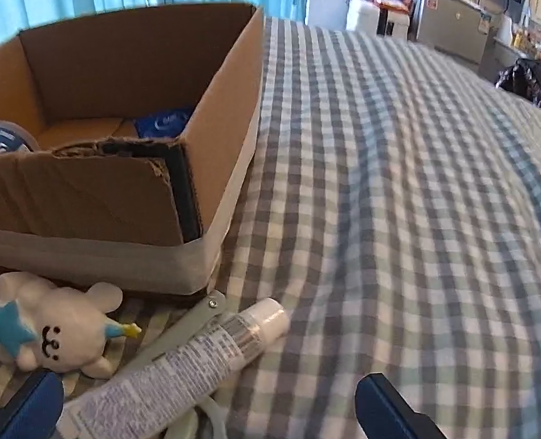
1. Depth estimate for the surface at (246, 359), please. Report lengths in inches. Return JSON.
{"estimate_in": 5.8}
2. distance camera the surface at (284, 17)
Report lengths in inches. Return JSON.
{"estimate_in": 78.7}
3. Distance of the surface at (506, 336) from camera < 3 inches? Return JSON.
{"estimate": false}
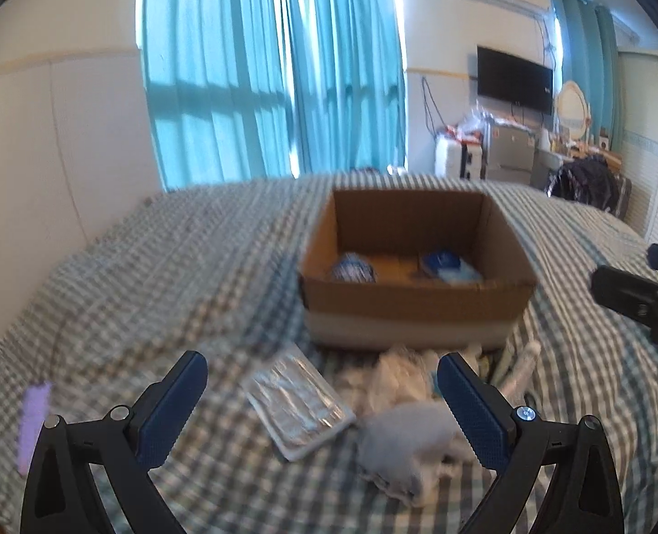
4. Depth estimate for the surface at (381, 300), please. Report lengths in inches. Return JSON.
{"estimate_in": 8.9}
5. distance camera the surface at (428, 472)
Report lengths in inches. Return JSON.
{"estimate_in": 5.3}
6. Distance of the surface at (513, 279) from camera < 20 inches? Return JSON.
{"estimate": true}
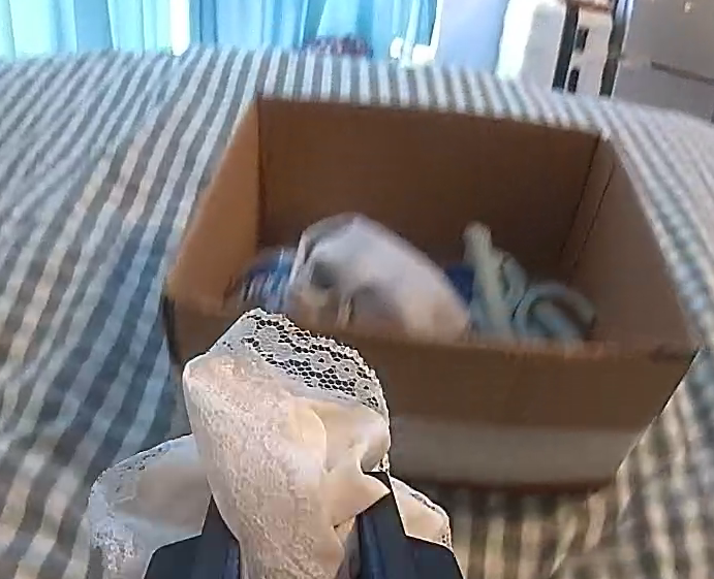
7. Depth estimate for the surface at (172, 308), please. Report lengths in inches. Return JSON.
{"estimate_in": 9.1}
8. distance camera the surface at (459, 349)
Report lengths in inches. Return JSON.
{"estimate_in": 9.0}
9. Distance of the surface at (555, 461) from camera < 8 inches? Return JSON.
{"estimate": false}
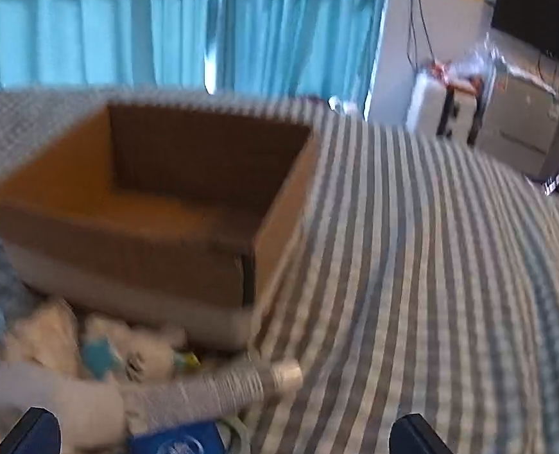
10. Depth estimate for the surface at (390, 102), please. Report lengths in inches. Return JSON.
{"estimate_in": 84.3}
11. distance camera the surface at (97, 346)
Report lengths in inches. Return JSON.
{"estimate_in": 9.0}
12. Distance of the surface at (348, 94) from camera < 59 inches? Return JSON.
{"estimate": false}
